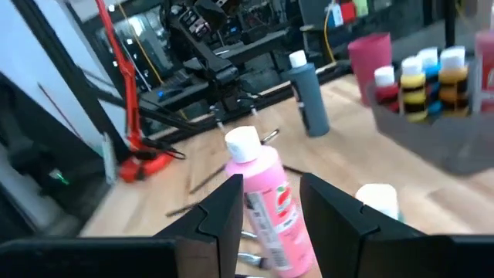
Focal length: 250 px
How far is the pink paint bottle located at (273, 212) in front of your fingers, counting only the gripper's forward direction?
=> The pink paint bottle located at (273, 212) is 0.083 meters ahead.
How far does the arm still need to advance before the fingertips are even with the yellow bottle located at (412, 80)?
=> Approx. 0.307 meters.
How much lateral travel brings the tool tip in line with the yellow bottle located at (412, 80)?
=> 0.246 meters to the right or so.
left or right of the gripper, the blue bottle located at (428, 54)?
=> I'm going with right.
Within 0.03 meters, is the end effector aimed at the pink paint bottle located at (273, 212)? (yes/no)
=> no
The blue bottle located at (428, 54) is how far from the camera?
=> Somewhere near 0.407 meters.
